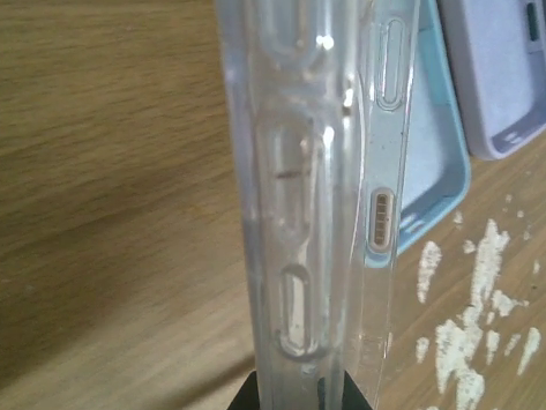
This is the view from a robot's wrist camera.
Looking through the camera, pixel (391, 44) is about 6.3 inches away.
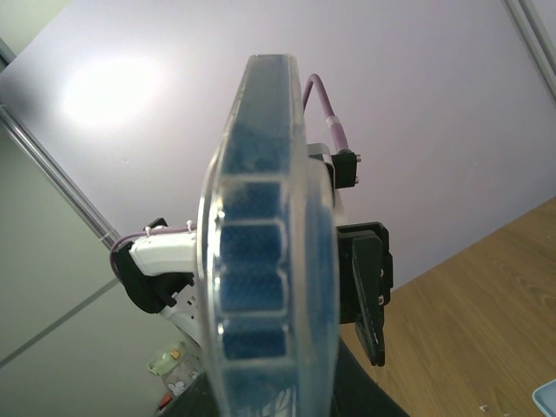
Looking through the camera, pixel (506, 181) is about 30.1 inches away.
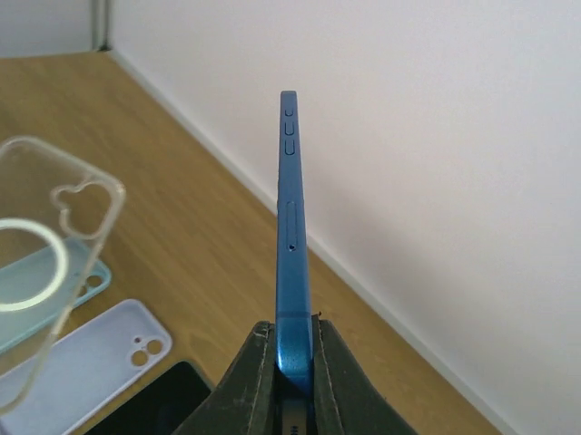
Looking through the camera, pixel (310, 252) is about 21.5 inches away.
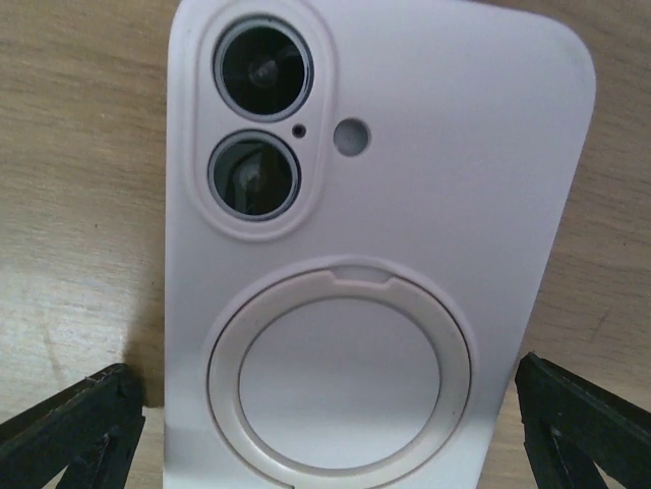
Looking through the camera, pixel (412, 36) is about 2.6 inches away.
